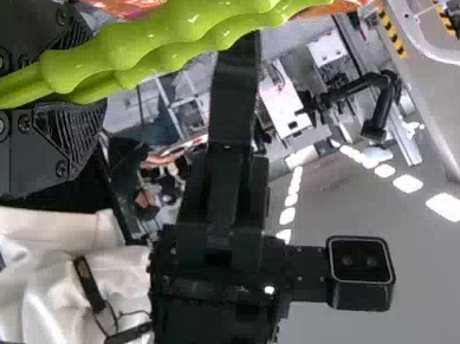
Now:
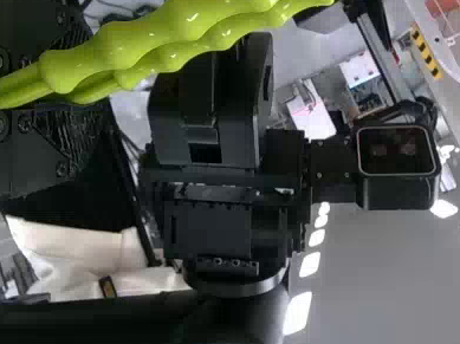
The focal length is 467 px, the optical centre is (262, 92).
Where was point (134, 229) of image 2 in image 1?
[109, 211]
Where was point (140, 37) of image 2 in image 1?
moved
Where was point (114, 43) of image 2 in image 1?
moved
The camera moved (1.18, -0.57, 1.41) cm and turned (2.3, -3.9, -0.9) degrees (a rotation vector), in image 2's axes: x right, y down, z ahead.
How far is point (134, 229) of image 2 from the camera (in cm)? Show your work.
Same point in image 1: (109, 211)
Lens distortion: small
Corrected for the turn = (109, 211) rotated by (-2.3, 3.9, 0.9) degrees = (140, 226)
Parallax in x = 140 − 134 = 6 px, too small to triangulate
Depth by eye ≈ 117.1 cm
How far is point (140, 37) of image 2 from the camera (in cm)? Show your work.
Same point in image 1: it moved, so can't triangulate
Depth by eye ≈ 12.7 cm
